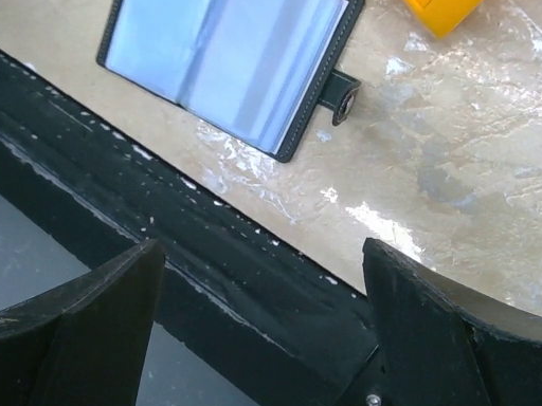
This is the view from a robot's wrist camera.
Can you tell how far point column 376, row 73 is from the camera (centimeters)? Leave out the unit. 22.9
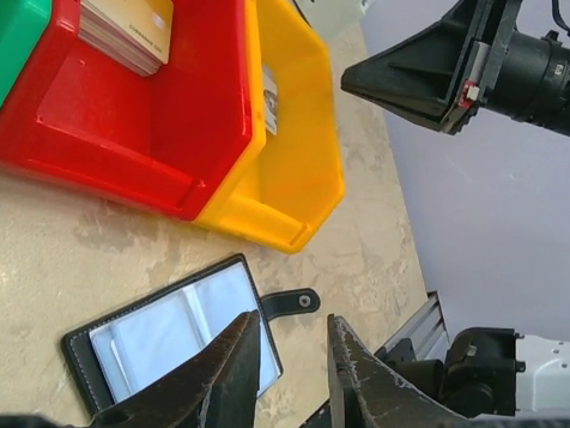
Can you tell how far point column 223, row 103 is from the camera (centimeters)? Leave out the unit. 28.4
